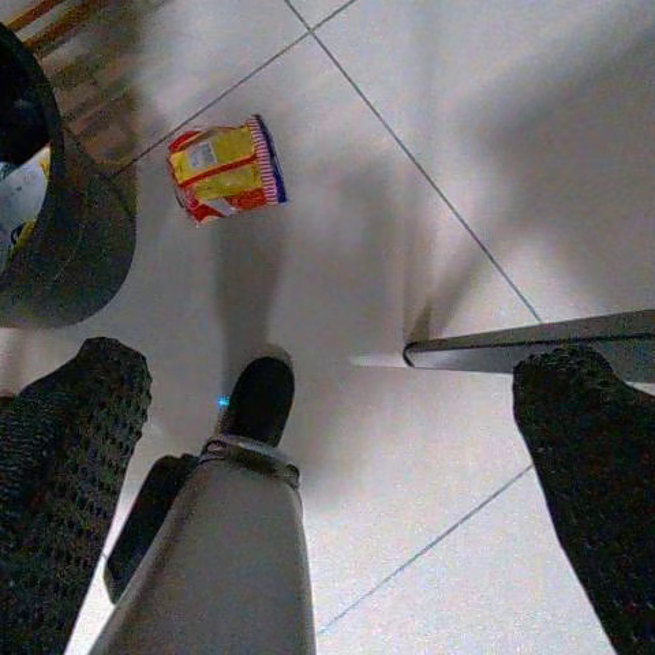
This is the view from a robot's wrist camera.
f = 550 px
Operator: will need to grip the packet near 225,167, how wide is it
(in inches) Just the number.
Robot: 4.4
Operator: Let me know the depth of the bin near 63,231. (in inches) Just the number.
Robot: 16.3
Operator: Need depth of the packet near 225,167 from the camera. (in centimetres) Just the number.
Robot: 58.7
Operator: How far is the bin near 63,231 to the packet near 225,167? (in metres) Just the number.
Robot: 0.222
